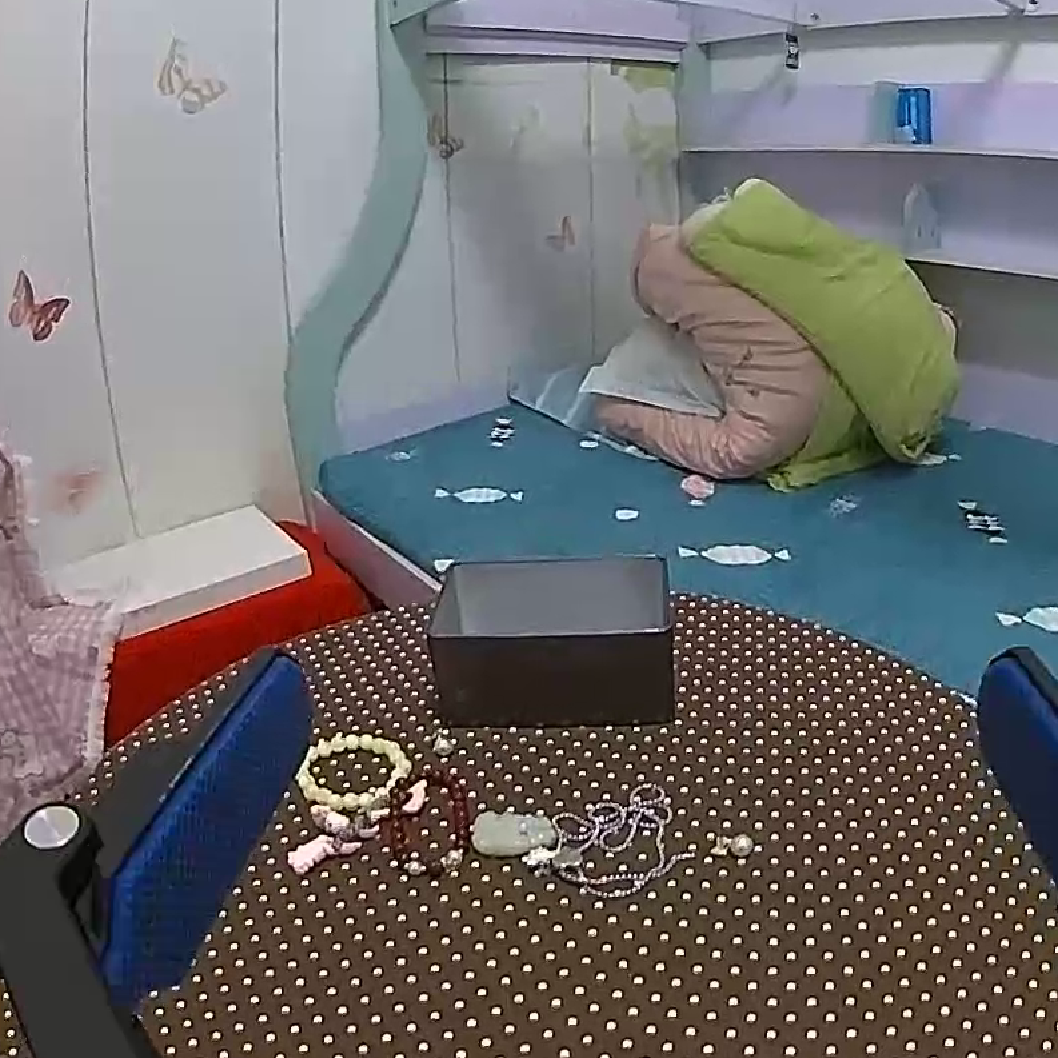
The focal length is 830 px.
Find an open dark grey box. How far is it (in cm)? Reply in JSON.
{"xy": [553, 657], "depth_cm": 45.6}
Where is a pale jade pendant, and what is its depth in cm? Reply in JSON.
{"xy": [515, 833], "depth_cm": 37.9}
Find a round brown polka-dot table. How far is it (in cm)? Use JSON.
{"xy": [646, 1023], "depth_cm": 27.3}
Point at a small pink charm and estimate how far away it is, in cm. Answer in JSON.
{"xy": [315, 850], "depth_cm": 35.7}
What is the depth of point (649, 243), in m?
1.701
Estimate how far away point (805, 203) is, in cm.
195.3
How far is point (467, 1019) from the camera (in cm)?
27.4
